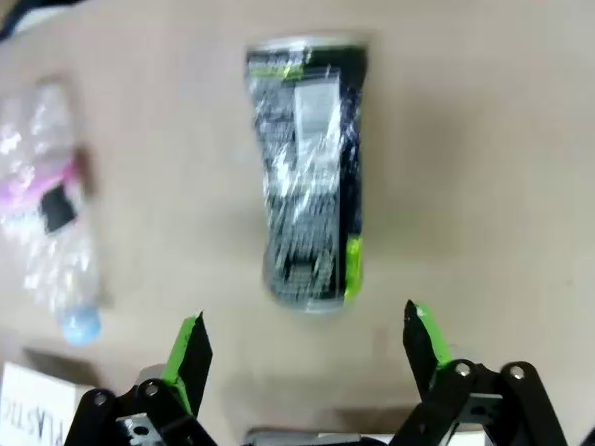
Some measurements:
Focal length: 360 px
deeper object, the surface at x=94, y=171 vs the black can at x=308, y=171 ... surface at x=94, y=171
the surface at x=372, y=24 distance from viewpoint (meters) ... 0.147
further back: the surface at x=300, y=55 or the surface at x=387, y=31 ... surface at x=387, y=31
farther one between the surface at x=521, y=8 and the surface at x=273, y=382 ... surface at x=273, y=382
